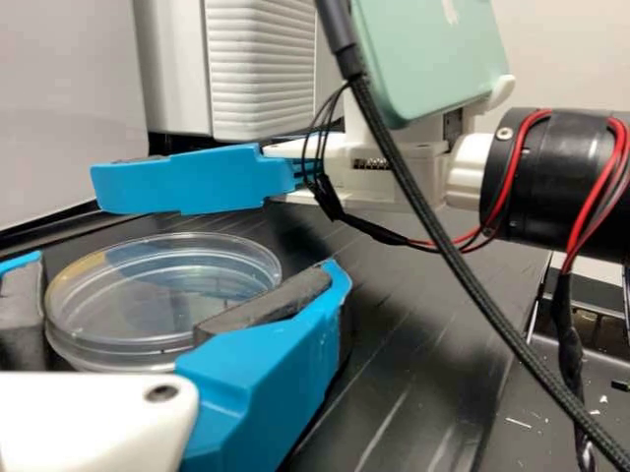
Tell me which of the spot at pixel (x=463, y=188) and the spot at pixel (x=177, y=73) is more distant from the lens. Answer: The spot at pixel (x=177, y=73)
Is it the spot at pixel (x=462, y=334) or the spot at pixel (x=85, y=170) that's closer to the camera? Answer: The spot at pixel (x=462, y=334)
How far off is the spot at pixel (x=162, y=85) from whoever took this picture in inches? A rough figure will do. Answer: 16 in
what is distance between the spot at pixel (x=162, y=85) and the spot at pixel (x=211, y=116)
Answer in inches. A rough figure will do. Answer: 2 in
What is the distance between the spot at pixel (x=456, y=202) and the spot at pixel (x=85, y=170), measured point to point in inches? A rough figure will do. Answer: 11 in
